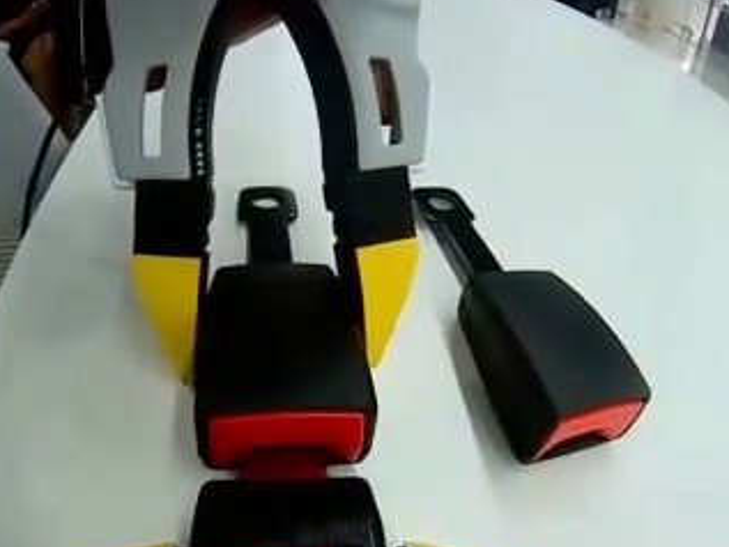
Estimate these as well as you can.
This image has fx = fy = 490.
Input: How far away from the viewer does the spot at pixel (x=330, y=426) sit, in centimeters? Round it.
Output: 12cm.
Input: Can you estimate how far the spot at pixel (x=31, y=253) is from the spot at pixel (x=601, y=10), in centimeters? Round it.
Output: 518cm.
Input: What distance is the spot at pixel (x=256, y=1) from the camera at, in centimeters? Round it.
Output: 14cm.
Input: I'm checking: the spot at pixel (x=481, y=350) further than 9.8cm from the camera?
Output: Yep.
